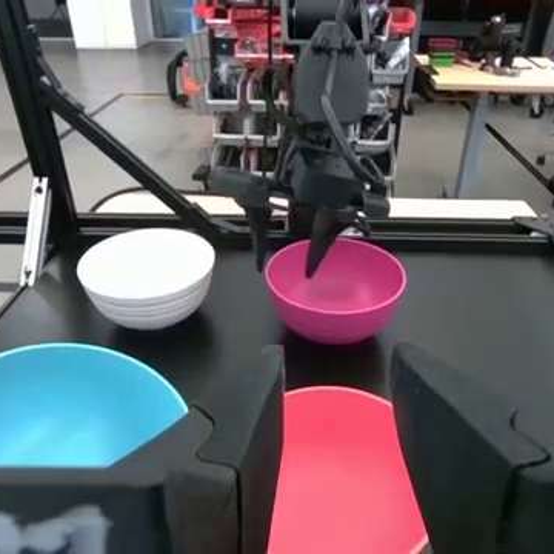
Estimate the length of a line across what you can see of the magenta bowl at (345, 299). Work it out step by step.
Actual span ≈ 14.0 cm
Opposite edges: (271, 291), (402, 291)
Span in pixels = 402 − 271 = 131 px
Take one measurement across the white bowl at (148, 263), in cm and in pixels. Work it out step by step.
Actual span ≈ 14.5 cm
Opposite edges: (79, 266), (213, 266)
Span in pixels = 213 − 79 = 134 px
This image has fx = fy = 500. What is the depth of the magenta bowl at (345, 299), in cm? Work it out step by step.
Distance from the camera = focal length × actual span ÷ span in pixels = 500 × 14.0 ÷ 131 = 53.4 cm
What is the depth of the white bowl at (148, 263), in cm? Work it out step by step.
Distance from the camera = focal length × actual span ÷ span in pixels = 500 × 14.5 ÷ 134 = 54.1 cm
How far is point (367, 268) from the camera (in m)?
0.574
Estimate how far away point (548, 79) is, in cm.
212.4
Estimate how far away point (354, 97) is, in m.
0.405
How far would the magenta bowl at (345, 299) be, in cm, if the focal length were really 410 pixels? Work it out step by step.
Distance from the camera = focal length × actual span ÷ span in pixels = 410 × 14.0 ÷ 131 = 43.8 cm
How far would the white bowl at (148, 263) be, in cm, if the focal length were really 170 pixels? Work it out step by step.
Distance from the camera = focal length × actual span ÷ span in pixels = 170 × 14.5 ÷ 134 = 18.4 cm
